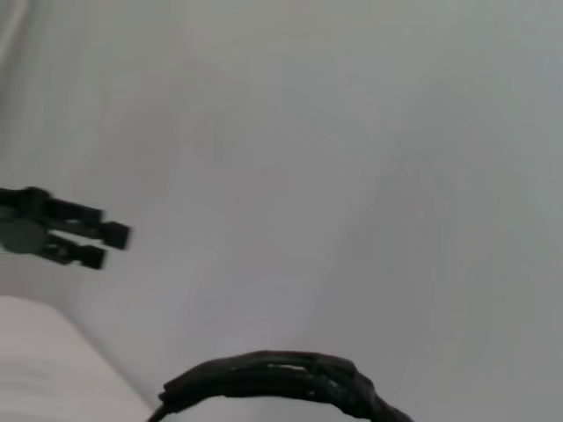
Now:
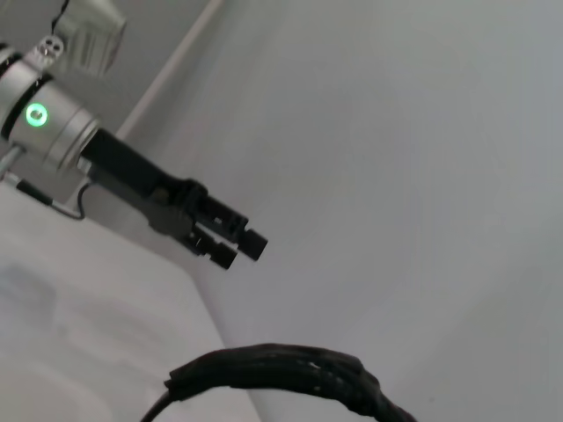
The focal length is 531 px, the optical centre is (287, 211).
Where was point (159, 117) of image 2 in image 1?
out of view
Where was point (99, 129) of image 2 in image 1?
out of view
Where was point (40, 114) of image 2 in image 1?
out of view
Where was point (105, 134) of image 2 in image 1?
out of view
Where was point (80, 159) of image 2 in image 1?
out of view
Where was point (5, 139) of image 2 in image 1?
out of view
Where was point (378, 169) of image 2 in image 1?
[229, 145]
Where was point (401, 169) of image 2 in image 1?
[250, 139]
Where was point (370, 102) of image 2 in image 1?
[206, 83]
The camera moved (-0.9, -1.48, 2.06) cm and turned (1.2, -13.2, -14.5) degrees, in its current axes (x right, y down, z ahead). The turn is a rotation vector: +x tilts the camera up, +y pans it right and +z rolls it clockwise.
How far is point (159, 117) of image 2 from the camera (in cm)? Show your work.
Match in image 1: out of view, so can't triangulate
Estimated depth ≈ 114.1 cm
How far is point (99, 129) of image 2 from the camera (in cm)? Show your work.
Match in image 1: out of view, so can't triangulate
Estimated depth ≈ 32.9 cm
